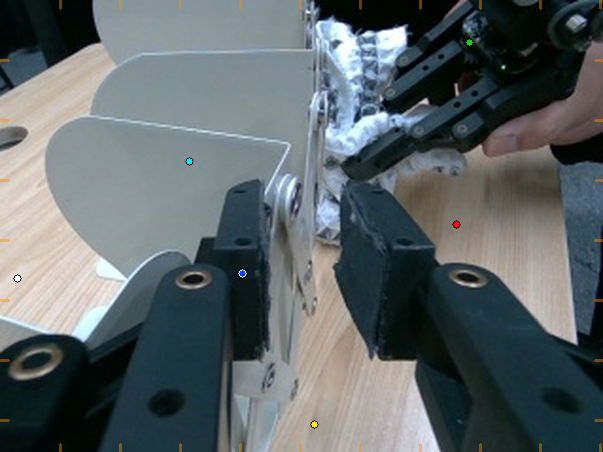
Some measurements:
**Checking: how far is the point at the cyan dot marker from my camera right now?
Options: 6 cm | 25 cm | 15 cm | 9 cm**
15 cm

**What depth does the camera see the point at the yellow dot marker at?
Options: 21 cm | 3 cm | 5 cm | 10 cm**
21 cm

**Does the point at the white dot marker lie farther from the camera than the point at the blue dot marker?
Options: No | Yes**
Yes

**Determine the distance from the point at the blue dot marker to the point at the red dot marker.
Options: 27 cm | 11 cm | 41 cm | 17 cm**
27 cm

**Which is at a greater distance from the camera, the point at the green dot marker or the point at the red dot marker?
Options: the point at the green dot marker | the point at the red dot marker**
the point at the red dot marker

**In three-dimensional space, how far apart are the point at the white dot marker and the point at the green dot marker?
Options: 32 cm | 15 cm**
32 cm

